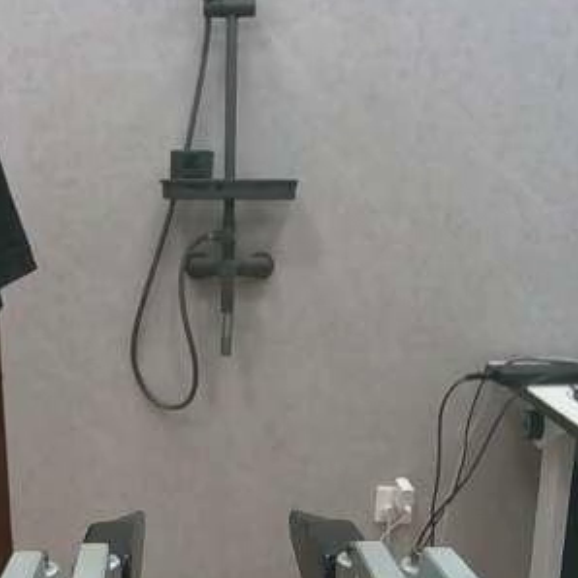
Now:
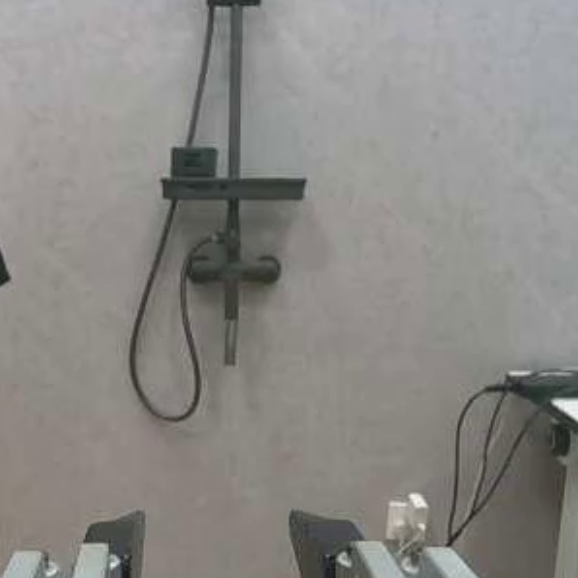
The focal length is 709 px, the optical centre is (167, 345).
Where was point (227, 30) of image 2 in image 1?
[223, 39]
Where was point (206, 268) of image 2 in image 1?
[203, 264]
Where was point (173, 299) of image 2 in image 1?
[172, 294]
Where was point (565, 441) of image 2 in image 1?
[540, 425]
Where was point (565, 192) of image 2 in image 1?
[542, 193]
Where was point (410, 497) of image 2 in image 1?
[397, 481]
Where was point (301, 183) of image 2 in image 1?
[293, 184]
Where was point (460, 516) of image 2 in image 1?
[442, 496]
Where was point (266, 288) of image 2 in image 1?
[260, 283]
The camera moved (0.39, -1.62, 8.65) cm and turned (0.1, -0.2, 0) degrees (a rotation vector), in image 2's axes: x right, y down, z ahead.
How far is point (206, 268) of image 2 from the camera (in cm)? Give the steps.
Same point in image 1: (203, 264)
Lens distortion: small
Without the rotation = (203, 264) rotated by (-0.1, 0.2, 0) degrees = (205, 265)
Parallax in y = 265 − 268 = -3 px, too small to triangulate
Depth ≈ 146.3 cm
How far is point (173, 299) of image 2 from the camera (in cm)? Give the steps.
Same point in image 1: (172, 294)
Lens distortion: small
Without the rotation = (172, 294) rotated by (-0.1, 0.2, 0) degrees = (174, 295)
Parallax in y = 295 − 299 = -4 px, too small to triangulate
Depth ≈ 154.4 cm
